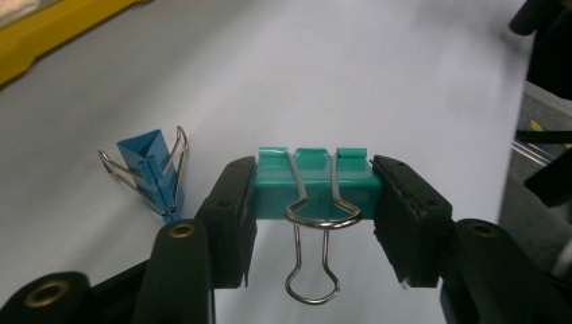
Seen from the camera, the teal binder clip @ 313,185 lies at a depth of 3.6 inches.
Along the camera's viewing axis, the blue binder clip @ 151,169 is 4.9 inches out.
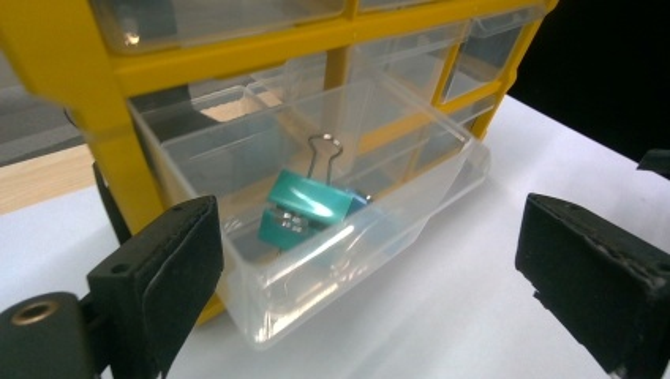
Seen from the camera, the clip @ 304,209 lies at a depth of 6.9 inches.
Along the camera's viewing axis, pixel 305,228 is 7.0 inches out.
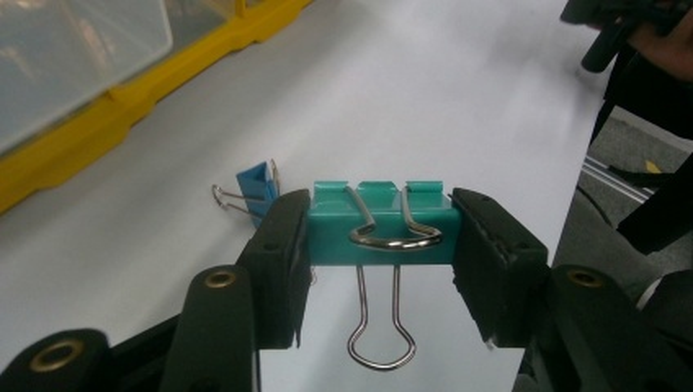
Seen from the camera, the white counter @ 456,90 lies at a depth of 13.0 inches.
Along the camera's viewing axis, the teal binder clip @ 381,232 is 3.7 inches out.
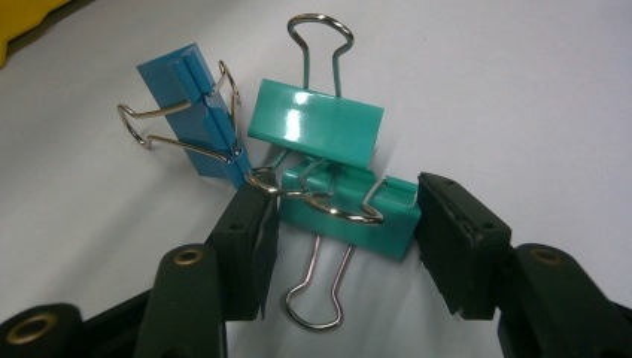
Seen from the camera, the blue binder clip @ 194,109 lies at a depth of 3.7 inches.
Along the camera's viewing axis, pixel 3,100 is 5.4 inches out.
